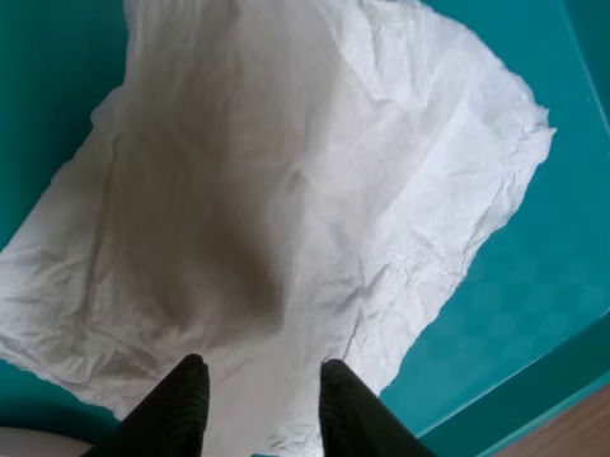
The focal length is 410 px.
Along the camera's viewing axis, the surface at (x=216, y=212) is 13.0 centimeters out.
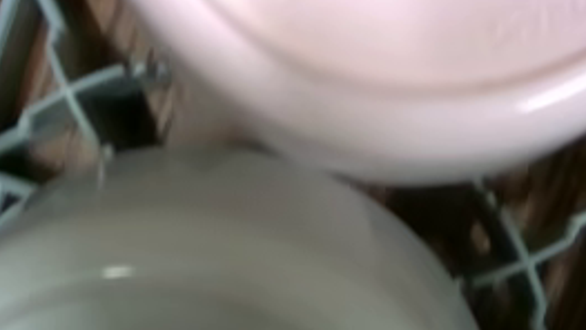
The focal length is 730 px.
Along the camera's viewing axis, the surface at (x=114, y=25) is 18.3 centimeters out.
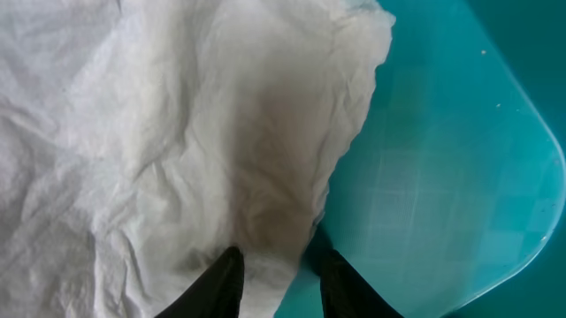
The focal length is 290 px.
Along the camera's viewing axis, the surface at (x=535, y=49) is 7.4 centimeters out.
